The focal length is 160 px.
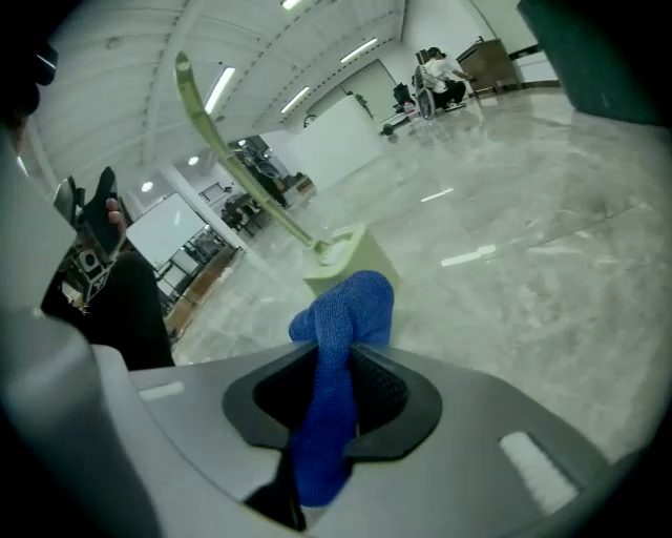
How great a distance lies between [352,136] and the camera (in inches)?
42.98

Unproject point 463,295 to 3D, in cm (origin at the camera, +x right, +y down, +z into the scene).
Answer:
(14.8, 4.0, 15.6)

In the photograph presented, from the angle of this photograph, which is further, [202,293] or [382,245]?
[202,293]

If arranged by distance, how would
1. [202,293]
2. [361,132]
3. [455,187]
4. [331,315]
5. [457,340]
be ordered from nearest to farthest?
[331,315] < [457,340] < [455,187] < [361,132] < [202,293]

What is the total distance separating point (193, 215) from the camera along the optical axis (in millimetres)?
2166

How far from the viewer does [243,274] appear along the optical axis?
3.459 feet

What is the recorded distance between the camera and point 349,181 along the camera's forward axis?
1.084 meters

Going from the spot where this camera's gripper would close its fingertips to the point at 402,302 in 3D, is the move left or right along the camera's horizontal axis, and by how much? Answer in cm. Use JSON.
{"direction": "right", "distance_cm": 9.6}

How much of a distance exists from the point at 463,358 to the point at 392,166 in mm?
863

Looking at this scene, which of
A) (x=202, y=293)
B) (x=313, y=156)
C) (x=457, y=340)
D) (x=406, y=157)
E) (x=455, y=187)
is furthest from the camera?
(x=202, y=293)

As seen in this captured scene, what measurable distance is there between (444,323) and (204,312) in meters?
1.703

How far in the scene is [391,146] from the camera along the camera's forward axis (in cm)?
124.2

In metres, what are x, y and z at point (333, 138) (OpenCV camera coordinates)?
(-0.036, -1.043, 1.135)

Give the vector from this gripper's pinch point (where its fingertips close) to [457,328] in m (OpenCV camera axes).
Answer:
(0.134, 0.017, 0.031)

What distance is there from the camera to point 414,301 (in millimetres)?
194

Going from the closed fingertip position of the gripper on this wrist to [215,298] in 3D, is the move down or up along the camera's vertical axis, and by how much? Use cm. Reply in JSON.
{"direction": "down", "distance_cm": 27.3}

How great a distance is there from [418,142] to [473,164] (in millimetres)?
748

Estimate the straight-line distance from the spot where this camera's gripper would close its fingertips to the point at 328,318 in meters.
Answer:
0.024

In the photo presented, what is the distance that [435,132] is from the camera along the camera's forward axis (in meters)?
0.793

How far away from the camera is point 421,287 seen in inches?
7.91

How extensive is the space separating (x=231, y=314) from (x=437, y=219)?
0.824 metres

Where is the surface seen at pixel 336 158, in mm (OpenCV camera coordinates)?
(-10, -918, 1253)

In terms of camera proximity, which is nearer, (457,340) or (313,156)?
(457,340)

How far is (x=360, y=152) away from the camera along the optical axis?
1.176 meters

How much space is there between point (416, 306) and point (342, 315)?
0.137m

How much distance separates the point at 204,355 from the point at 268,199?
0.776 metres

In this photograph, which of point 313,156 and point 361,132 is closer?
point 361,132
